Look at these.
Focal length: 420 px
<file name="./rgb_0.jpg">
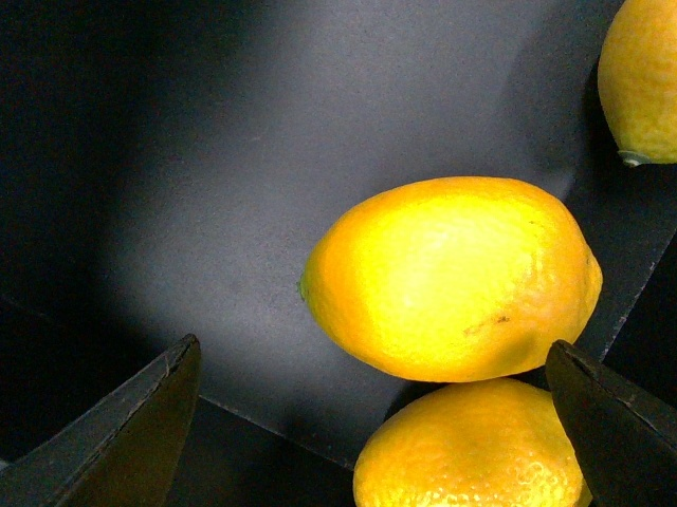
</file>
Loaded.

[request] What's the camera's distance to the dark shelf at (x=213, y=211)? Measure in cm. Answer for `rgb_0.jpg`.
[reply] 17.3 centimeters.
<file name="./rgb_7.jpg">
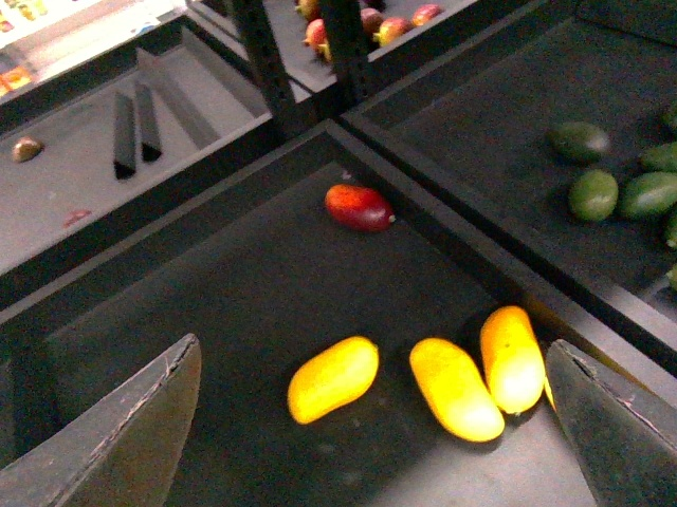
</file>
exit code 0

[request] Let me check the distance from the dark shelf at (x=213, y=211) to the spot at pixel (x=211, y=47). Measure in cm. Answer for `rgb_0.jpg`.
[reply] 6.5 centimeters.
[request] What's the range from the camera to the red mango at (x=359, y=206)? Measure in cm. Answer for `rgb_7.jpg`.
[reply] 63.4 centimeters.
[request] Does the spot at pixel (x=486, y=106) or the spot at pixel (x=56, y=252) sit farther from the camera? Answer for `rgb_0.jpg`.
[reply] The spot at pixel (x=56, y=252).
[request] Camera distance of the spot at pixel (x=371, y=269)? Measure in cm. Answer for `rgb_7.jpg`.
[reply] 61.3 centimeters.
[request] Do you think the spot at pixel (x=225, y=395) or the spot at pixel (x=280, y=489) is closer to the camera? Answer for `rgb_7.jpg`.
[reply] The spot at pixel (x=280, y=489).
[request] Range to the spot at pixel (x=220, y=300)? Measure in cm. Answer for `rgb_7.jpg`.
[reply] 64.3 centimeters.
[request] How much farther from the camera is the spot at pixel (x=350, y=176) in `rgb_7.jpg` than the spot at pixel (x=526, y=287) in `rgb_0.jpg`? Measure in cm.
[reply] 64.9 centimeters.
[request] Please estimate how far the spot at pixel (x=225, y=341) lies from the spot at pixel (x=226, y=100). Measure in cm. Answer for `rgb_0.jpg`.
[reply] 9.9 centimeters.
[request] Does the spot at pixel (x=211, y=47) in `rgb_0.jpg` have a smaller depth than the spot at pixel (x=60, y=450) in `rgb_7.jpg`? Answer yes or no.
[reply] No.
